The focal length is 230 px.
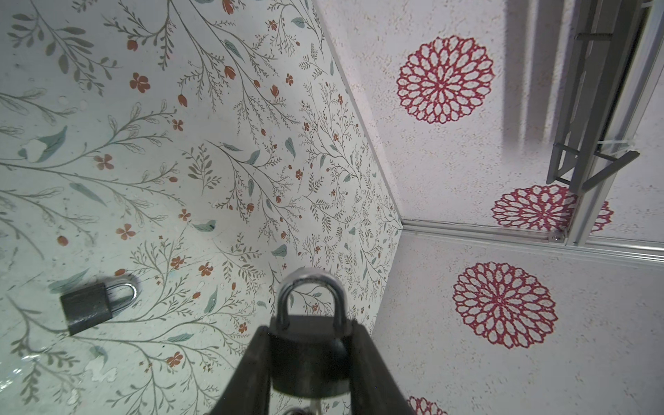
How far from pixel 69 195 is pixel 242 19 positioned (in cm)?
27.4

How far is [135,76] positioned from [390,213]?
0.659 meters

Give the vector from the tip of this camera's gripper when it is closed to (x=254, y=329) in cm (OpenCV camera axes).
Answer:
(-8.6, 12.2, 25.2)

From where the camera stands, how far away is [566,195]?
1.702 feet

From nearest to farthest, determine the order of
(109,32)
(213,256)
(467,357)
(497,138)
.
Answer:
(109,32) → (213,256) → (497,138) → (467,357)

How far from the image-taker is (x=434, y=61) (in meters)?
0.444

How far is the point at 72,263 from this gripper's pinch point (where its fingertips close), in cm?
22.9

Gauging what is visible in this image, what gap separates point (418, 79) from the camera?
1.575 feet

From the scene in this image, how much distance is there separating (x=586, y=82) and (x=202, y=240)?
513 mm

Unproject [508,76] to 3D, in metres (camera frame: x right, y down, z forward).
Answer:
(0.348, -0.213, 0.409)

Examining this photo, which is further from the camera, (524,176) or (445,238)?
(445,238)

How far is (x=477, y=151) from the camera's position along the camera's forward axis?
53.8 centimetres

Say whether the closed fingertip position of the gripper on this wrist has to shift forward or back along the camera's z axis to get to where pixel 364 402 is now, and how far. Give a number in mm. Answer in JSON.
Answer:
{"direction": "back", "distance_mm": 27}

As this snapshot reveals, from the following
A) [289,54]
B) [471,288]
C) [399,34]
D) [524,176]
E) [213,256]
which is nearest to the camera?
[213,256]

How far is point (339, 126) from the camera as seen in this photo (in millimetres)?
485

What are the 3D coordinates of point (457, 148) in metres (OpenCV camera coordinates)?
(0.349, -0.130, 0.556)

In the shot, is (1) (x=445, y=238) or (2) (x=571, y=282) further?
(1) (x=445, y=238)

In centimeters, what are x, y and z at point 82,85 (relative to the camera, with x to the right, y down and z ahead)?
(-19.6, -9.6, 19.7)

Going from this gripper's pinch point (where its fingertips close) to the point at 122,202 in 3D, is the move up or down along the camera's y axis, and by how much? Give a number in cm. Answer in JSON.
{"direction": "up", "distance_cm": 5.4}

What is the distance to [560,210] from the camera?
0.551 metres

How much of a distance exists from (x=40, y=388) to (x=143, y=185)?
173mm

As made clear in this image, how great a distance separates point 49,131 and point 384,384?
10.96 inches

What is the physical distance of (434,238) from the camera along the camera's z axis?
788mm

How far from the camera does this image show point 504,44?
0.380 meters

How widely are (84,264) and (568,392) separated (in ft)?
2.683

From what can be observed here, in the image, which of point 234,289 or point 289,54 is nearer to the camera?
point 234,289

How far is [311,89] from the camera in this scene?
41.5cm
